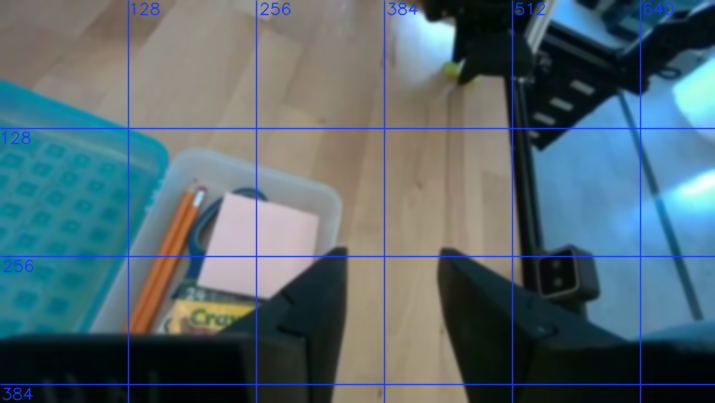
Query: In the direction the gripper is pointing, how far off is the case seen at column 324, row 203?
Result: 19.5 centimeters
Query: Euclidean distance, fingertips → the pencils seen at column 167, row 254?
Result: 21.5 centimeters
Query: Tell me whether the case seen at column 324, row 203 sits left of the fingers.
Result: Yes
